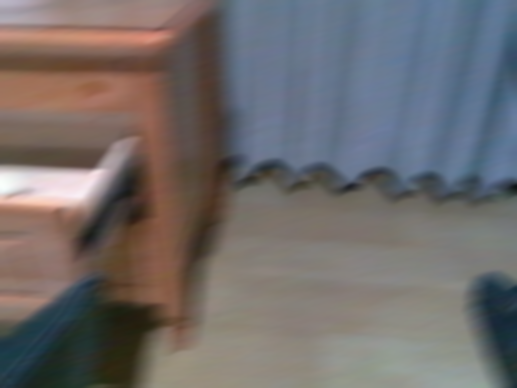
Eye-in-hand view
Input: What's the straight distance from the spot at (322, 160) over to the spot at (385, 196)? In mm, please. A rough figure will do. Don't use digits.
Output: one hundred seventy-five millimetres
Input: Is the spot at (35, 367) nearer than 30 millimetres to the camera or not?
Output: no
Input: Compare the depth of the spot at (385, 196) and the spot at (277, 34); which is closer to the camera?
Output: the spot at (277, 34)
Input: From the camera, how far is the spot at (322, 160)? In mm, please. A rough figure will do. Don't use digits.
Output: one thousand one hundred twelve millimetres
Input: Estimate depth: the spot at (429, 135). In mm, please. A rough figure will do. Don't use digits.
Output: one thousand fifty-one millimetres
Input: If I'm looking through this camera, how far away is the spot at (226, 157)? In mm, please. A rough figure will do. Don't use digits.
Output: one thousand one hundred twenty millimetres
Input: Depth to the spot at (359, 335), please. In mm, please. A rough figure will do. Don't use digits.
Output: seven hundred sixty millimetres
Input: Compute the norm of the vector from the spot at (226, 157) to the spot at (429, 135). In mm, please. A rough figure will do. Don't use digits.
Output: four hundred eighty millimetres
